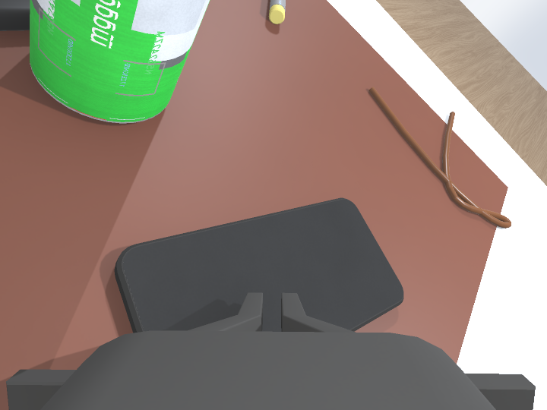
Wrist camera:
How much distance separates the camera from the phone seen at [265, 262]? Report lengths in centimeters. 17.4
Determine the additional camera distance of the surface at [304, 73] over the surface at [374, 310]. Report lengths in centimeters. 10.2
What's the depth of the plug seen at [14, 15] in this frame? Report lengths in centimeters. 17.2
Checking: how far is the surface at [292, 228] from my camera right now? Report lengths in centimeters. 19.3
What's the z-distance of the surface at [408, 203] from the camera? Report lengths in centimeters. 27.3
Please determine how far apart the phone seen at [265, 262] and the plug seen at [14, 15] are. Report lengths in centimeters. 16.3
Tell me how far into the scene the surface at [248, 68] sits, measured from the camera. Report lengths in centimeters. 25.9
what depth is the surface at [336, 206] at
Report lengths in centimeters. 21.9
